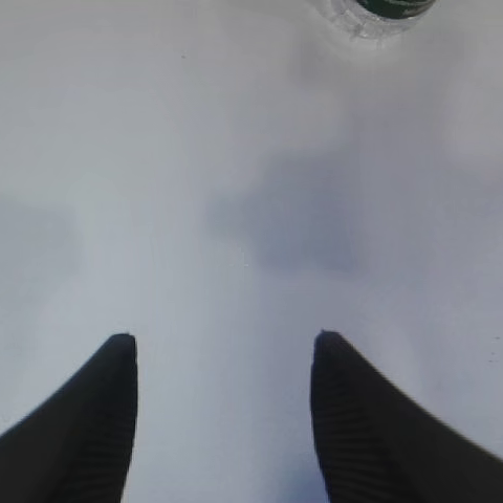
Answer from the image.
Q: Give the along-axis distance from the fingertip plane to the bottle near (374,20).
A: 8.2in
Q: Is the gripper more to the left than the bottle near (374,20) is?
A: yes
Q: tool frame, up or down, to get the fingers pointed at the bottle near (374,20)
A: up
